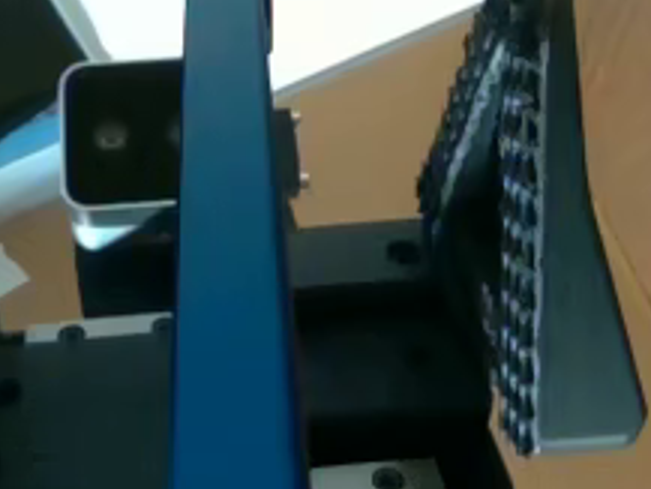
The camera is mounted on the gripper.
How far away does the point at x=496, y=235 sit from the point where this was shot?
18.4 cm
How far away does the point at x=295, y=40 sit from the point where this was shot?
88.4 cm
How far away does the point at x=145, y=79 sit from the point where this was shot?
23.6 cm
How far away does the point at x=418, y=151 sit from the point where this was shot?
94.0 cm
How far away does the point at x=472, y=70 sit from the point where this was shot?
17.0 cm
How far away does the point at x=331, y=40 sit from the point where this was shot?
91.4 cm
